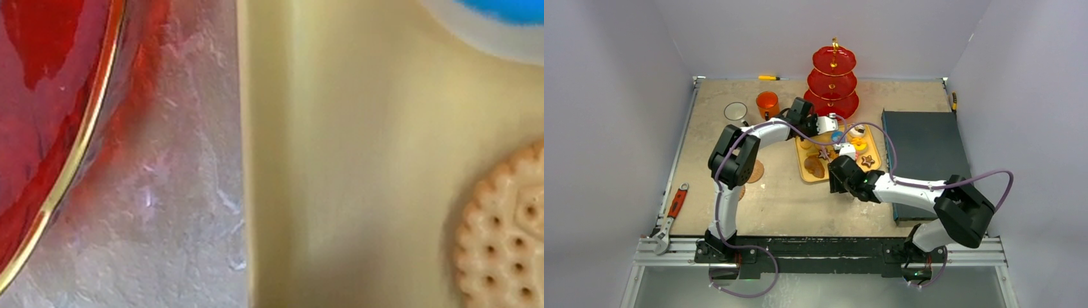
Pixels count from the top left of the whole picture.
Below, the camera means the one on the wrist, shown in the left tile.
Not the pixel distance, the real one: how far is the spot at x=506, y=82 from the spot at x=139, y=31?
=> 8.9 centimeters
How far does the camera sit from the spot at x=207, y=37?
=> 15.4 centimeters
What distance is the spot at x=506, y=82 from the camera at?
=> 12.6 centimeters
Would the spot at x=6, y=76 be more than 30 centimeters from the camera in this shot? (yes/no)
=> No
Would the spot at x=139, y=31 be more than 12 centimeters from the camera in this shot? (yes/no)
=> Yes
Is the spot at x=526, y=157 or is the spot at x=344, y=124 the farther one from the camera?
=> The spot at x=344, y=124
